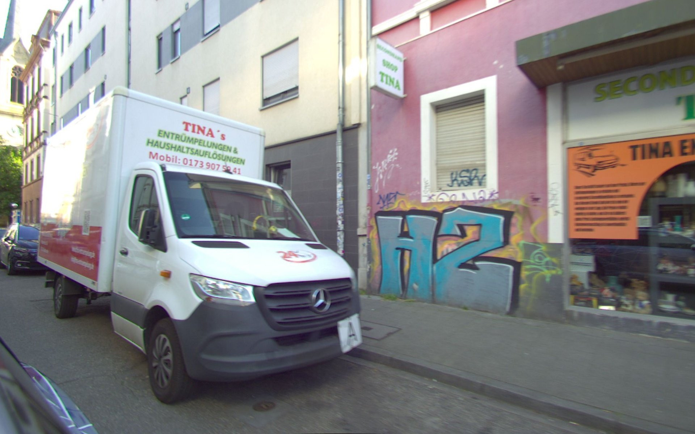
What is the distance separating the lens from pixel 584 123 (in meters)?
4.74

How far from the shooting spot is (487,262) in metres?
5.46

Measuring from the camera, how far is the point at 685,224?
435cm

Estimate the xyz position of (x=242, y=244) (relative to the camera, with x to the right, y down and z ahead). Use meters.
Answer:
(-0.88, 0.25, 3.20)

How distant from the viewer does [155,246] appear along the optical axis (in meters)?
3.37

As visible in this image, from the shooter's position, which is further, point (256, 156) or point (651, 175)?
point (256, 156)

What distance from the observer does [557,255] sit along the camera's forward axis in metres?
4.85

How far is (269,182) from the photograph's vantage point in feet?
15.6

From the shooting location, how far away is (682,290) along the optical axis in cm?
440

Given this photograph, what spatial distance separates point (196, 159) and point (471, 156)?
4244mm

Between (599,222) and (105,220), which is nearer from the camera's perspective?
(105,220)

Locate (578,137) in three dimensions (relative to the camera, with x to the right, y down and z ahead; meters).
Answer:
(3.13, -1.01, 4.78)

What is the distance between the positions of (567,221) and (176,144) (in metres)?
5.24

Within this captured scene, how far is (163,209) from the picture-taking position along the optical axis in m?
3.42

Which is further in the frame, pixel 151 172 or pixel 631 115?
pixel 631 115

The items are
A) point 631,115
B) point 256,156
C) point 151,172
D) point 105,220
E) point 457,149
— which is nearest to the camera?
point 151,172

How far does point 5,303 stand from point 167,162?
18.6ft

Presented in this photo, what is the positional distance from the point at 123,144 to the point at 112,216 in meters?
0.84

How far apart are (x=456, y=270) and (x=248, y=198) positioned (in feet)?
11.2

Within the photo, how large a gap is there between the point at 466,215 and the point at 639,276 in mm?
2695

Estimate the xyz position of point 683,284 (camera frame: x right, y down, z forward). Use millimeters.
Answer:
(4195, 827, 4439)

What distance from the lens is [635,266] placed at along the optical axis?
6.31 metres

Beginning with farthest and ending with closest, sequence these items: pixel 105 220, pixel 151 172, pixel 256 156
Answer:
pixel 256 156 > pixel 105 220 > pixel 151 172
